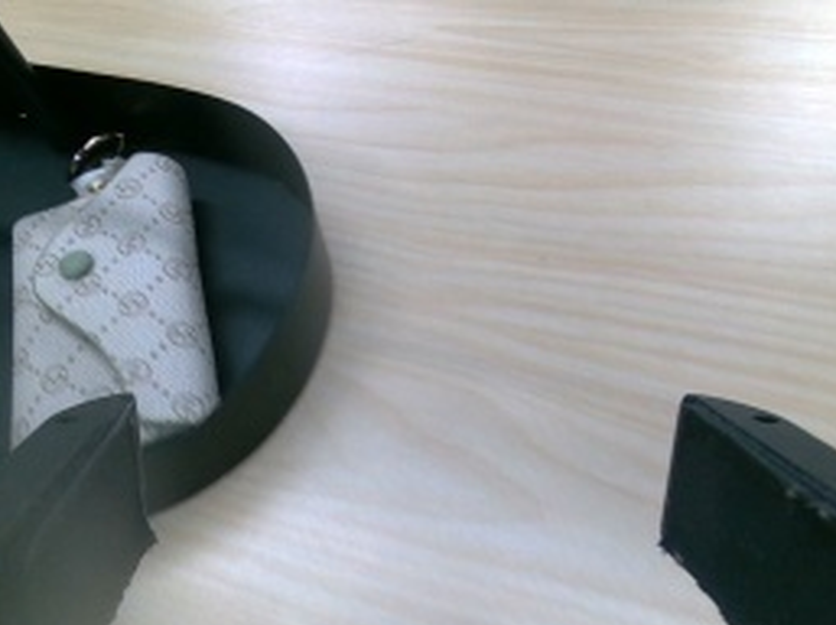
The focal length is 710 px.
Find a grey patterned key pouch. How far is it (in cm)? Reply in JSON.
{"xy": [115, 336], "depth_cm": 20.3}
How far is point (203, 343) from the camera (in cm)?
20.7
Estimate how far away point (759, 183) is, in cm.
21.9
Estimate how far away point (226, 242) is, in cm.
24.3
